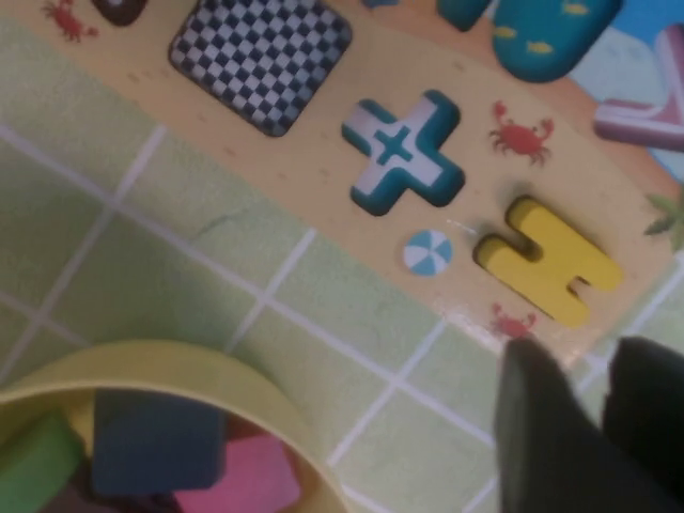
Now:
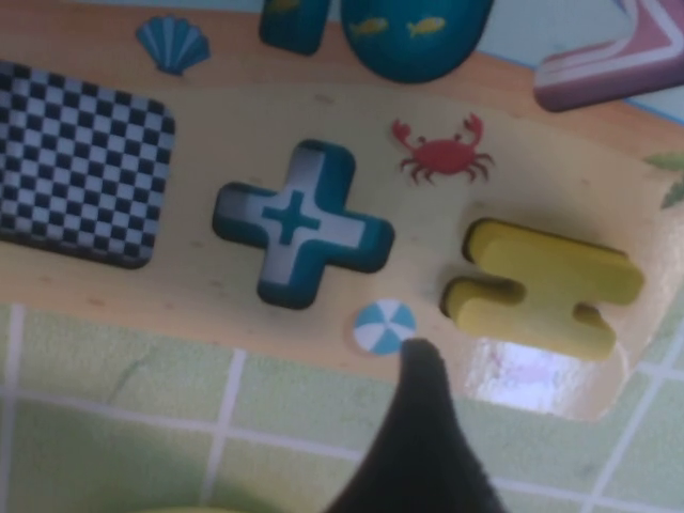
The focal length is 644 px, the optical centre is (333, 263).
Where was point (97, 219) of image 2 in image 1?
[255, 90]
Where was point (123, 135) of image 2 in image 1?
[305, 36]
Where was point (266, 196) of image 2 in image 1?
[384, 121]
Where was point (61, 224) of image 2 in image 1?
[226, 83]
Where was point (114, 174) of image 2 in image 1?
[284, 62]
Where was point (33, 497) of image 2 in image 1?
[83, 303]
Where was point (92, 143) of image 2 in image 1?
[279, 32]
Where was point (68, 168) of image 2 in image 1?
[253, 43]
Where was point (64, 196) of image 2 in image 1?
[240, 62]
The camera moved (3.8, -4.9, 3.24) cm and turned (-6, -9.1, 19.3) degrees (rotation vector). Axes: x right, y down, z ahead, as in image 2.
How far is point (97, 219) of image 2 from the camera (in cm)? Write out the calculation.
In image 1: (255, 90)
Lens distortion: small
Corrected for the turn = (255, 90) rotated by (6, 9.1, -19.3) degrees = (290, 39)
Shift in x = 290 - 97 = 193 px
Pixels from centre = 290 - 333 = -43 px
Depth = (focal length · move right - pixels from centre · move ahead) / shift = (644 · 3.8 - (-43) · 3.24) / 193 = (2447.2 - (-139.32)) / 193 = 2586.52 / 193 = 13.4 cm
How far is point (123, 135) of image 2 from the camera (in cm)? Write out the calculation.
In image 1: (305, 36)
Lens distortion: small
Corrected for the turn = (305, 36) rotated by (6, 9.1, -19.3) degrees = (318, -35)
Shift in x = 318 - 123 = 195 px
Pixels from centre = 318 - 333 = -15 px
Depth = (focal length · move right - pixels from centre · move ahead) / shift = (644 · 3.8 - (-15) · 3.24) / 195 = (2447.2 - (-48.6)) / 195 = 2495.8 / 195 = 12.8 cm
